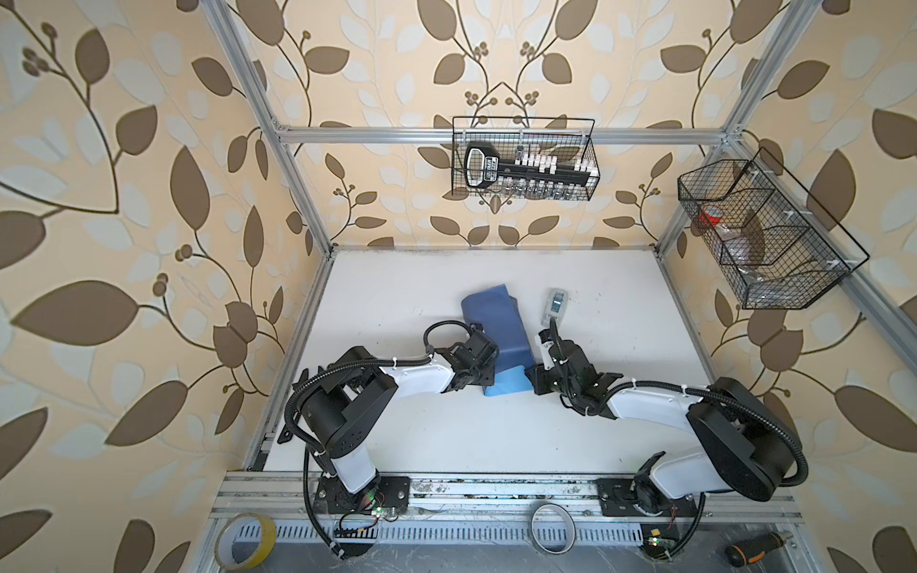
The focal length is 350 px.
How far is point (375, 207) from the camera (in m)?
1.130
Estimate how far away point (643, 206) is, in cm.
112.5
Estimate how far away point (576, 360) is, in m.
0.701
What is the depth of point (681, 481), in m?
0.582
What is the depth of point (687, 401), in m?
0.498
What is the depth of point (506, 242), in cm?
125.2
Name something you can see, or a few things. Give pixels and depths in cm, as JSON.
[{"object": "grey ring on rail", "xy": [553, 528], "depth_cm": 72.2}]
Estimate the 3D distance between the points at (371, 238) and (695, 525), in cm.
117.0
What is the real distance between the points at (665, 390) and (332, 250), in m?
1.107
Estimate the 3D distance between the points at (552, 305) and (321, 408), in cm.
71.8
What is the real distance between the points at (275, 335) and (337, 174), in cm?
49.9
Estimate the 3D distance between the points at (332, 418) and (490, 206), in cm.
82.5
